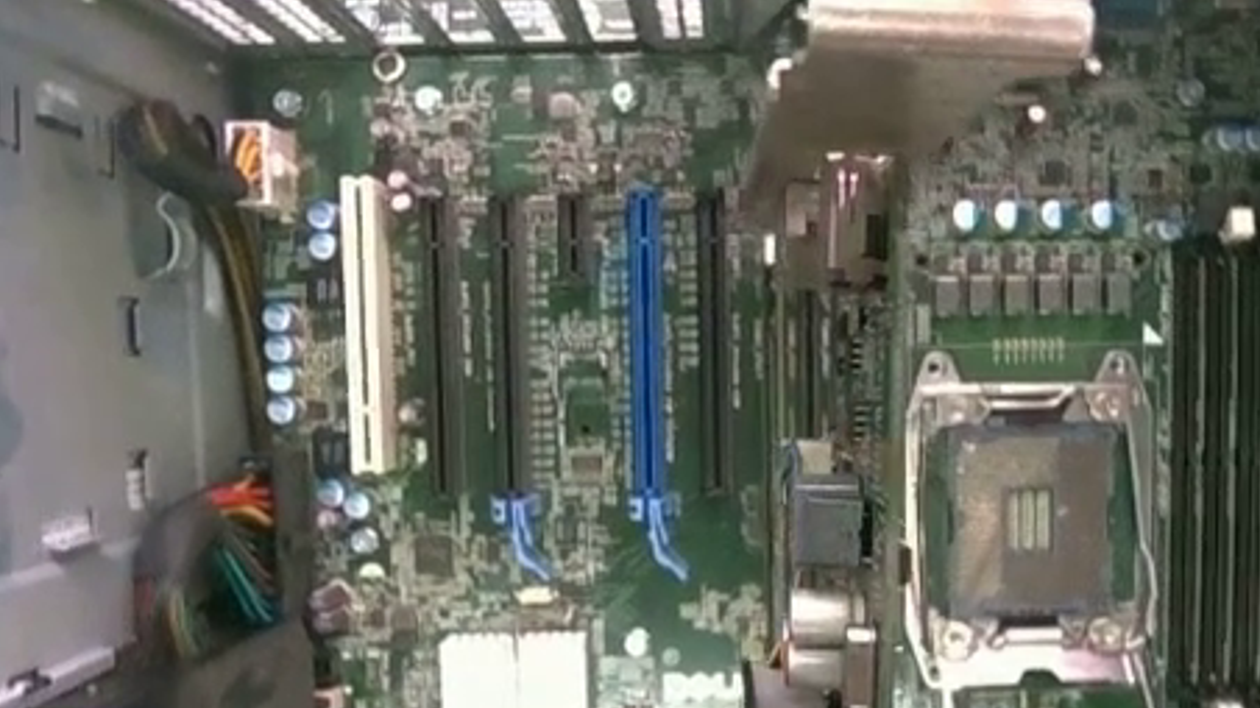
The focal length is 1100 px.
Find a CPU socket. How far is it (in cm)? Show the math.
Position in the image: (1030, 472)
Opposite edges: (1030, 383), (1030, 670)
Apparent size = 670 - 383 = 287 px
Actual size ≈ 8.7 cm
Distance = focal length * actual size / apparent size = 1100 * 8.7 / 287 = 33.3 cm
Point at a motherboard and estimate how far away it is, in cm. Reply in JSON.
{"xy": [575, 408], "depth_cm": 33.3}
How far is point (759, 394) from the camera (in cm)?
33.2
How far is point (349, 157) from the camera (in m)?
0.327
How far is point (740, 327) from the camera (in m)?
0.331
